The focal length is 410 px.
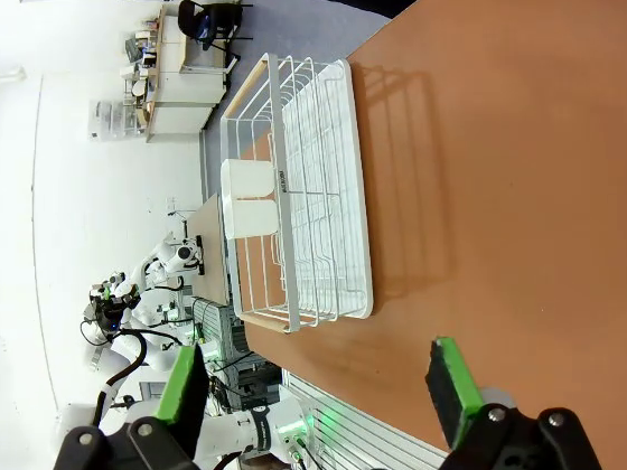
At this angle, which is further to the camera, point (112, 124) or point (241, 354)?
point (112, 124)

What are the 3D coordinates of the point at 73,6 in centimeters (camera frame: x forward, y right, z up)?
(303.5, -235.6, 228.0)

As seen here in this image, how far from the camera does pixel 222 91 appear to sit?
3.782 meters

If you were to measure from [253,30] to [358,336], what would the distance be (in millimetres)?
3614

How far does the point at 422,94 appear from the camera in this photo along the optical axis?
1.621 ft

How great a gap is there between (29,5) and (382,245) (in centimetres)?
427.0

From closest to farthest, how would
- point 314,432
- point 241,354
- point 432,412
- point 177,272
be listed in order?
point 432,412 < point 314,432 < point 241,354 < point 177,272

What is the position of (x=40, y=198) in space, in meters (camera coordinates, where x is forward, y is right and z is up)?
(3.500, -2.796, 0.408)

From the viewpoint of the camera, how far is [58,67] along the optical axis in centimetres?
366.3

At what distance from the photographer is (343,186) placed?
67.6 cm

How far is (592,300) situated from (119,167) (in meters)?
4.389

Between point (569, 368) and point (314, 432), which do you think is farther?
point (314, 432)

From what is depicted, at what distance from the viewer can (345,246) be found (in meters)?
0.675

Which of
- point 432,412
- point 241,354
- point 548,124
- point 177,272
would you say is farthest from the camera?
point 177,272

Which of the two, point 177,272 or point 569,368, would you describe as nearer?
point 569,368

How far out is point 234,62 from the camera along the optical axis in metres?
3.990

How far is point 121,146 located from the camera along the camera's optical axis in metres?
3.963

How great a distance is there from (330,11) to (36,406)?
4431 millimetres

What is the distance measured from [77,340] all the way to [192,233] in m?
2.091

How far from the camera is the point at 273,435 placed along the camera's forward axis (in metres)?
0.990

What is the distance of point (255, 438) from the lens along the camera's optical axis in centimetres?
97.4

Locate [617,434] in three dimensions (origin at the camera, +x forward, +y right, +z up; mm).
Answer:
(255, 271, -174)

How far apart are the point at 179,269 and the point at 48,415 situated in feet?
9.290
